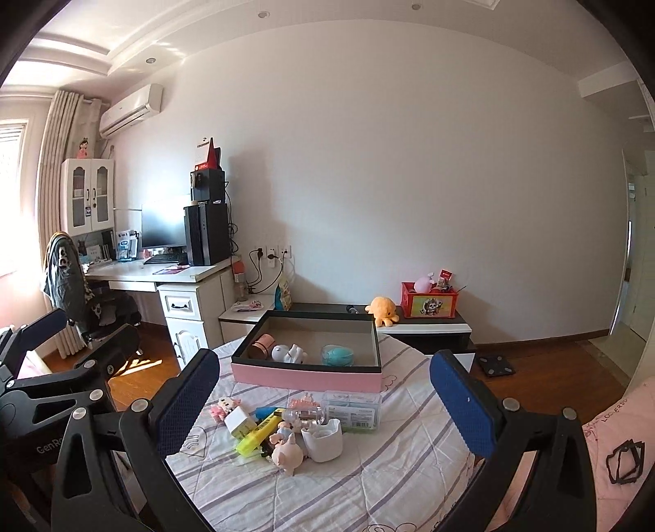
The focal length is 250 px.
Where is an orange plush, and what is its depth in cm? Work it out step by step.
Position in the image: (381, 309)
Edges: (374, 298), (392, 325)
Apparent size = √((392 - 374)² + (325 - 298)²) = 32 px
Physical size ≈ 18.5 cm
Distance from the camera = focal length · physical size / apparent size = 250 · 18.5 / 32 = 144.5 cm
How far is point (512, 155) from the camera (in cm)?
126.0
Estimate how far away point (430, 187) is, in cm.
142.7
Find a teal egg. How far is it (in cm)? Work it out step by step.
Position in the image: (338, 354)
Edges: (321, 355), (353, 355)
Apparent size = 353 - 321 = 32 px
Physical size ≈ 6.5 cm
Distance from the camera = focal length · physical size / apparent size = 250 · 6.5 / 32 = 50.8 cm
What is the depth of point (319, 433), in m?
0.304
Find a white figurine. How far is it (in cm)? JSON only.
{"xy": [292, 353], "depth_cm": 47.7}
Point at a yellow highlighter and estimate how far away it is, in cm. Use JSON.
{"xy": [258, 436], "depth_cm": 29.7}
